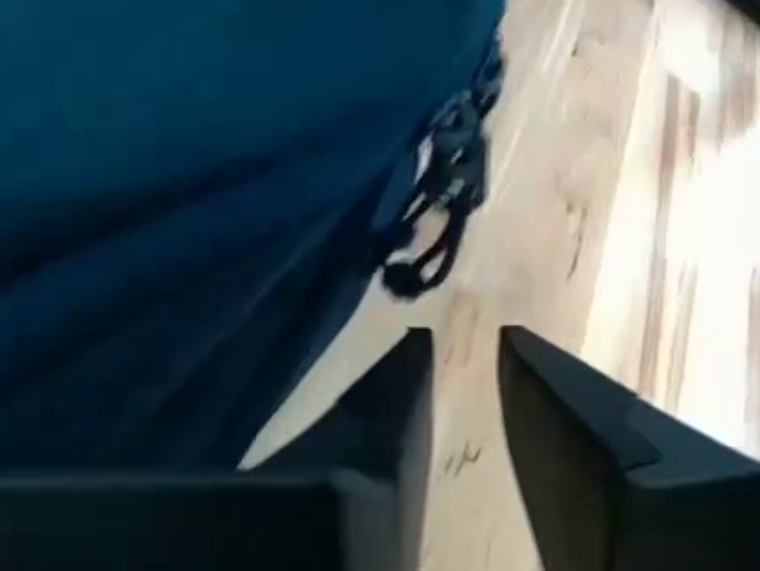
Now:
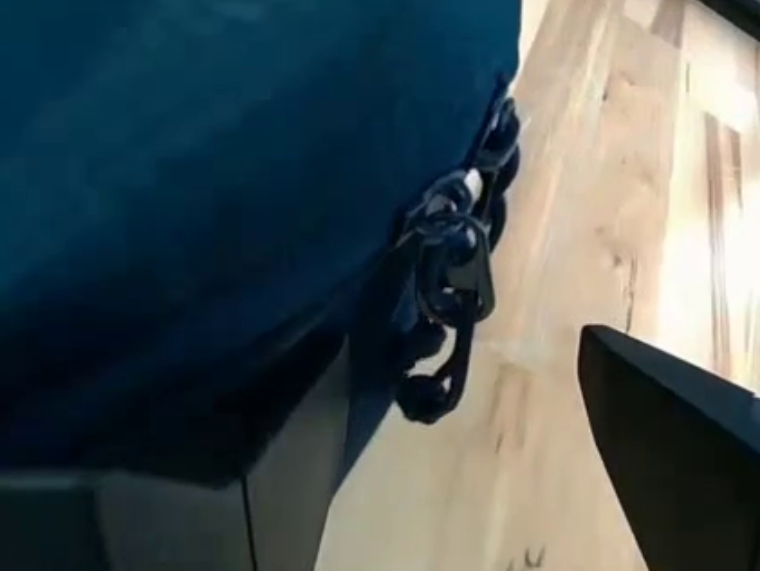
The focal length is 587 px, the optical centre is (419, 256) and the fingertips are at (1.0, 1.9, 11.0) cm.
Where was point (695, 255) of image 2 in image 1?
[643, 208]
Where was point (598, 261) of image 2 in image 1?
[552, 207]
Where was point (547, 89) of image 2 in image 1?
[521, 43]
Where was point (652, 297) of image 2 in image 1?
[598, 244]
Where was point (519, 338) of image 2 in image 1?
[474, 270]
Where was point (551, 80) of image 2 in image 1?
[525, 35]
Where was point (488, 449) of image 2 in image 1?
[438, 361]
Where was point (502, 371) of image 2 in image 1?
[456, 297]
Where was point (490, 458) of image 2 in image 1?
[439, 369]
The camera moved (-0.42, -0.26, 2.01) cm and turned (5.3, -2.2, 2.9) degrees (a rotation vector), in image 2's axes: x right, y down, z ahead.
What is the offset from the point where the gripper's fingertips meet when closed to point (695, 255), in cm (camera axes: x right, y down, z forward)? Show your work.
Same point in image 1: (643, 208)
Lens distortion: small
Without the rotation = (643, 208) rotated by (-5.3, 2.2, -2.9) degrees = (667, 250)
Parallax in x = 667 - 695 = -28 px
Pixels from centre = 667 - 419 = 248 px
Depth = (focal length * move right - pixels from centre * move ahead) / parallax = (587 * (-0.42) - 248 * 2.01) / (-28) = (-246.54 - 498.48) / (-28) = -745.02 / (-28) = 26.6 cm
Right of the camera = (x - centre x) * depth / focal length = (695 - 419) * 26.6 / 587 = 12.5 cm
Down from the camera = (y - centre y) * depth / focal length = (255 - 256) * 26.6 / 587 = 0.0 cm
Offset = (right, down, depth) - fingertips = (12.5, 0.0, 26.6) - (1.0, 1.9, 11.0) = (11.5, -1.9, 15.6) cm
Would the fingertips close on that exact spot? no
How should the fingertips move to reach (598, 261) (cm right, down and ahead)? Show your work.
Same point in image 1: (552, 207)
Lens distortion: small
Without the rotation = (552, 207) rotated by (-5.3, 2.2, -2.9) degrees = (574, 254)
Parallax in x = 574 - 598 = -24 px
Pixels from centre = 574 - 419 = 155 px
Depth = (focal length * move right - pixels from centre * move ahead) / parallax = (587 * (-0.42) - 155 * 2.01) / (-24) = (-246.54 - 311.55) / (-24) = -558.09 / (-24) = 23.3 cm
Right of the camera = (x - centre x) * depth / focal length = (598 - 419) * 23.3 / 587 = 7.1 cm
Down from the camera = (y - centre y) * depth / focal length = (261 - 256) * 23.3 / 587 = 0.2 cm
Offset = (right, down, depth) - fingertips = (7.1, 0.2, 23.3) - (1.0, 1.9, 11.0) = (6.1, -1.7, 12.3) cm
Would the fingertips close on that exact spot? no
